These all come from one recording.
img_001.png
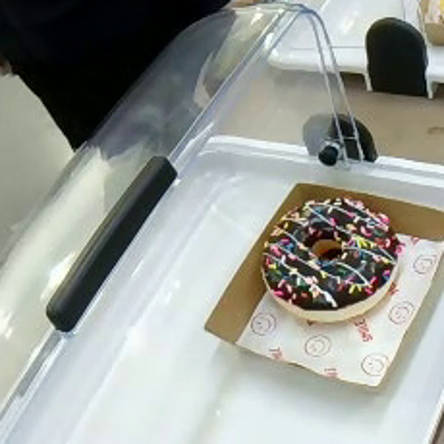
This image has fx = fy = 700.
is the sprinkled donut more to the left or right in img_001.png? Right.
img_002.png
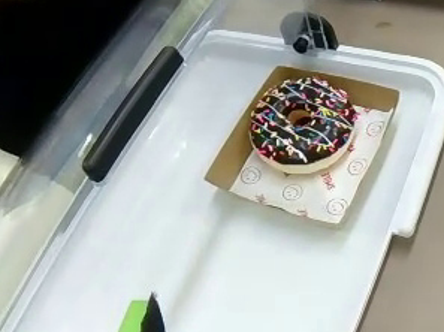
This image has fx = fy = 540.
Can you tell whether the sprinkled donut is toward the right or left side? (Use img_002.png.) Right.
